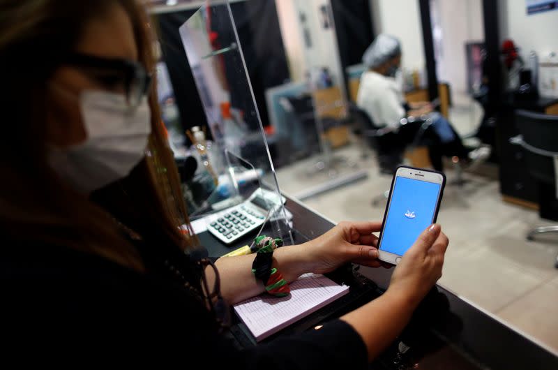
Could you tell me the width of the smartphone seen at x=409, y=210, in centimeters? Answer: It's about 7.6 centimeters across.
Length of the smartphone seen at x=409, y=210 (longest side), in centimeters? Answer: Estimated 14.7 centimeters.
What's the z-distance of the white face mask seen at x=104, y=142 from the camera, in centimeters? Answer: 55.4 centimeters from the camera.
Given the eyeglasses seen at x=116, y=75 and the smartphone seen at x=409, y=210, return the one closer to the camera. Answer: Should be the eyeglasses.
